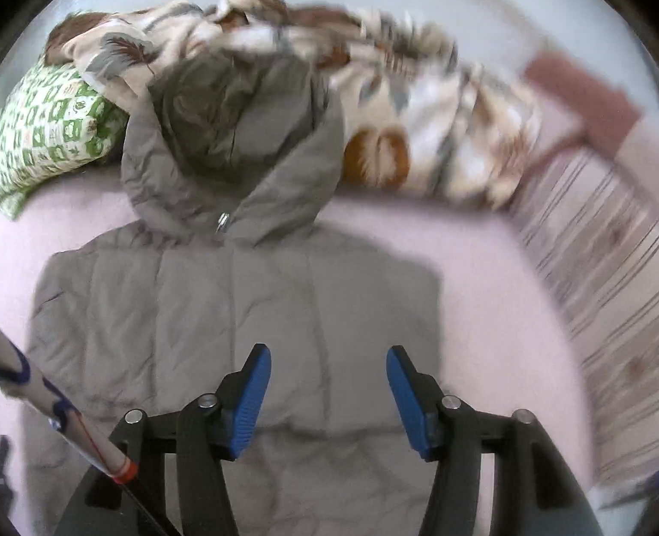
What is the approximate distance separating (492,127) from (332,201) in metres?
0.411

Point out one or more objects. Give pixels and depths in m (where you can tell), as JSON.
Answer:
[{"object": "pink bed", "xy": [495, 311], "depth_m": 0.367}, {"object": "green pillow", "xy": [45, 130]}, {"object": "grey padded coat", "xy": [229, 323], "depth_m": 0.213}, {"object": "leaf-print blanket", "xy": [422, 127], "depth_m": 0.389}]

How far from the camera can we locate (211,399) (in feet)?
0.231

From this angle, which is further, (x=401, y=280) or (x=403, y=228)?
(x=403, y=228)

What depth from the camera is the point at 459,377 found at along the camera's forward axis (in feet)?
0.930

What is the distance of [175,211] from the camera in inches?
10.52

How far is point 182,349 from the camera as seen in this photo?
19.6 centimetres

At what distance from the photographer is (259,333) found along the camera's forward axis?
0.688 ft

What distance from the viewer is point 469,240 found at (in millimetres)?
464

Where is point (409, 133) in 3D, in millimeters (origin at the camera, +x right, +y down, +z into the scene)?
(135, -229, 392)

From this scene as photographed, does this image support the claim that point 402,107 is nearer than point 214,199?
No

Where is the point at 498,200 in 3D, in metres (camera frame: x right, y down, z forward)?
(0.361, -0.149, 0.469)

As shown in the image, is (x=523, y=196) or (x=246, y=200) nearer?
(x=246, y=200)

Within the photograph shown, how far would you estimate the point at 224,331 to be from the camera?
20.8 cm

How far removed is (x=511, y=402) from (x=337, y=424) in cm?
27.3

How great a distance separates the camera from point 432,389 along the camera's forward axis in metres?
0.079

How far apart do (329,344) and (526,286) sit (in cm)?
46.2

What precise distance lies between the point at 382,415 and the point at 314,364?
77 mm
